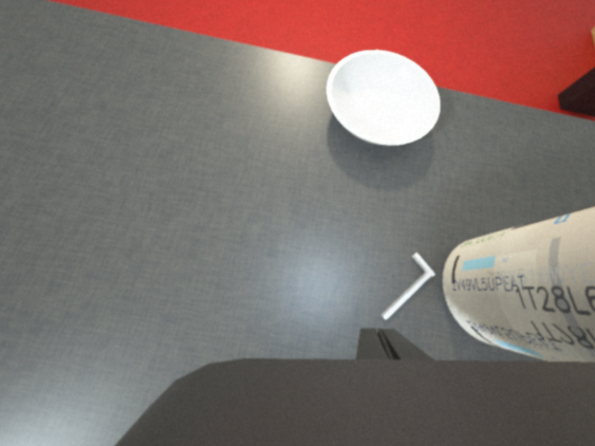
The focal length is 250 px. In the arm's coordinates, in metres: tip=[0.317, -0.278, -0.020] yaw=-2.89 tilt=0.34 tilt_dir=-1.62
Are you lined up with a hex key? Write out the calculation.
Hex key: pixel (411, 289)
Where the gripper would land: (358, 322)
Error right in the image ≈ 0.034 m
Error up in the image ≈ 0.019 m
Image right, in the arm's axes = (cos(yaw), sin(yaw)) = (cos(-2.89), sin(-2.89)) = (-0.969, -0.249)
Image up, in the arm's axes = (-sin(yaw), cos(yaw)) = (0.249, -0.969)
Move = error right × image right + error up × image up = 0.034 × (-0.969, -0.249) + 0.019 × (0.249, -0.969) = (-0.028, -0.027) m
Target = tip + move = (0.317, -0.278) + (-0.028, -0.027) = (0.289, -0.305) m
Distance to move = √((-0.028)² + (-0.027)²) = 0.039 m
Lined up (within 0.02 m)? 0.039 ≥ 0.02, so no
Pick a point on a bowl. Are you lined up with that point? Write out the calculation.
Bowl: pixel (383, 97)
Where the gripper would land: (358, 322)
Error right in the image ≈ 0.025 m
Error up in the image ≈ 0.169 m
Image right, in the arm's axes = (cos(yaw), sin(yaw)) = (cos(-2.89), sin(-2.89)) = (-0.969, -0.249)
Image up, in the arm's axes = (-sin(yaw), cos(yaw)) = (0.249, -0.969)
Move = error right × image right + error up × image up = 0.025 × (-0.969, -0.249) + 0.169 × (0.249, -0.969) = (0.018, -0.170) m
Target = tip + move = (0.317, -0.278) + (0.018, -0.170) = (0.335, -0.448) m
Distance to move = √(0.018² + (-0.170)²) = 0.171 m
Lined up (within 0.02 m)? 0.171 ≥ 0.02, so no
